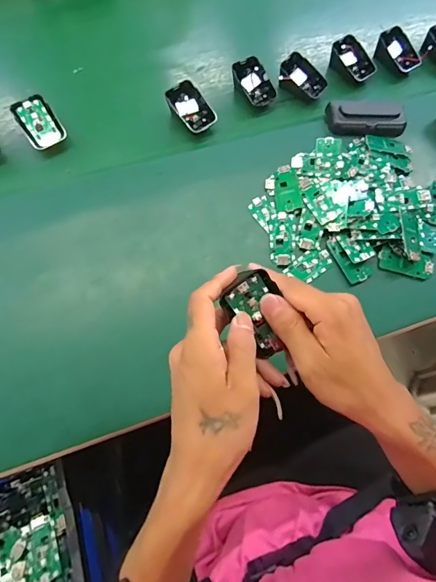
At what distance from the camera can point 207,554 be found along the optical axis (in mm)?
541

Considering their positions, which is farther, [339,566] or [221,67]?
[221,67]

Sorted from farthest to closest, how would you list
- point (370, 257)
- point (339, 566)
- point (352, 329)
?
1. point (370, 257)
2. point (339, 566)
3. point (352, 329)

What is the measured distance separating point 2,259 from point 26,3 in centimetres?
49.6

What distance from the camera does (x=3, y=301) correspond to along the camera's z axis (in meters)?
0.471

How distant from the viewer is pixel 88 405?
455mm

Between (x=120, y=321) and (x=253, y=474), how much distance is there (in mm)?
366

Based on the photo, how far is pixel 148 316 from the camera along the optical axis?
1.561ft

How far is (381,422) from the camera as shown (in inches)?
12.15

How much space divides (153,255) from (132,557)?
0.933ft

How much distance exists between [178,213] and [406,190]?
28.4 cm

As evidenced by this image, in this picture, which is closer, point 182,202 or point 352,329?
point 352,329

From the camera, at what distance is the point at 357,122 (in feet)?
1.713

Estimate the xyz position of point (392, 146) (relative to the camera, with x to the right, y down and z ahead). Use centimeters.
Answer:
(23.8, -19.7, 52.5)

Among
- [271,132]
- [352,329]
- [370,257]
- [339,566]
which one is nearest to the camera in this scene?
[352,329]

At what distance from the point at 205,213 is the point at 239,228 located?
0.156 ft

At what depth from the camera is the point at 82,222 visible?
1.620 ft

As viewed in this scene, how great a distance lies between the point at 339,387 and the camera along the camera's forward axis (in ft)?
0.992

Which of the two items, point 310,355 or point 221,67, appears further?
point 221,67

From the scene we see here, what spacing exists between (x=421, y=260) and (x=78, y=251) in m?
0.404

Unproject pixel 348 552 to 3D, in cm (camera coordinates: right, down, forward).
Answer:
(11.7, 22.5, 39.5)

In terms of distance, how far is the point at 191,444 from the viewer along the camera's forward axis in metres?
0.285

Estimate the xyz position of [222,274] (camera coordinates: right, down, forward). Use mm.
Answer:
(4, -15, 322)
